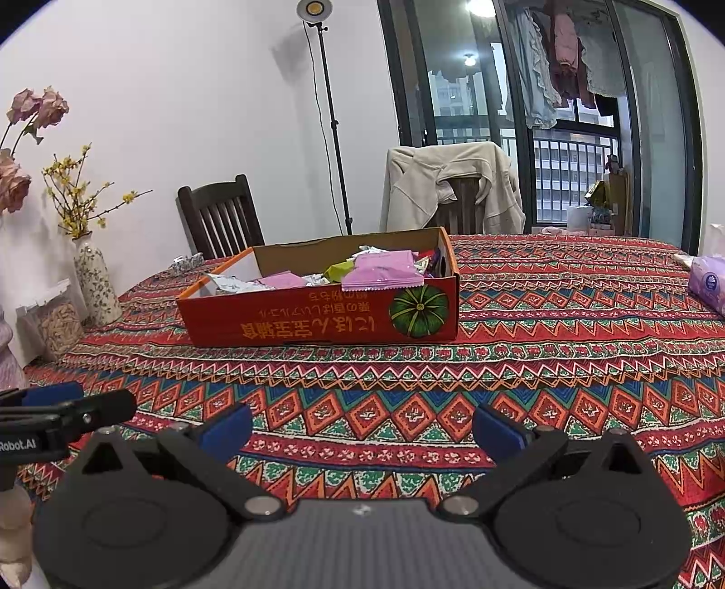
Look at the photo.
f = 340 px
Can you tell how far the spot at pixel [278, 214] is from the camera? I need it in mm. No need to be exact. Answer: 1594 millimeters or so.
does the floral vase seen at [95, 285] sit further than 200 millimeters away from the lens
Return a boolean. It may not be in the frame, in which case answer 'missing'. Answer: true
How far does the shallow red cardboard box seen at [317, 316] lie from the point of view of this shot? I need it in mm. No need to be exact. It may not be in the frame, in which case answer 'missing'. Answer: Estimated at 348 millimeters.
Is there a pink packet in this image? Return a boolean. Answer: true
